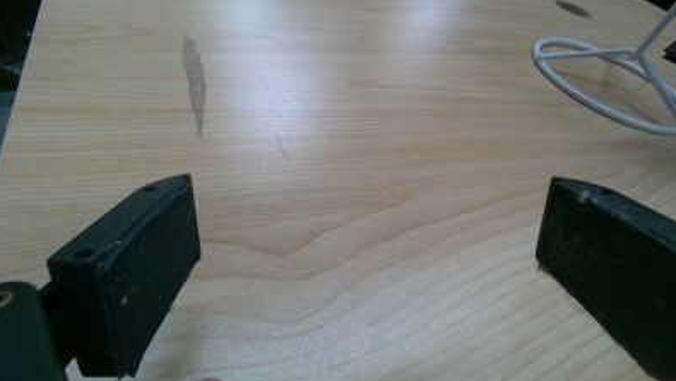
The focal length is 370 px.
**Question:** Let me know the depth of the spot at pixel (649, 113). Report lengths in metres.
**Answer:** 0.297 metres from the camera.

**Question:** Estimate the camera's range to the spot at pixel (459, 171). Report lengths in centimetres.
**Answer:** 18.7 centimetres, roughly.

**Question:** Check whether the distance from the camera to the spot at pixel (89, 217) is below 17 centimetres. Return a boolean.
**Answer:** true

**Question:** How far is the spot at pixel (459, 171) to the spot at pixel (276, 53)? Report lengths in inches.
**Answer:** Close to 5.1 inches.

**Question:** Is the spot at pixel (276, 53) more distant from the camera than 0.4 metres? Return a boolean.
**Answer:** false

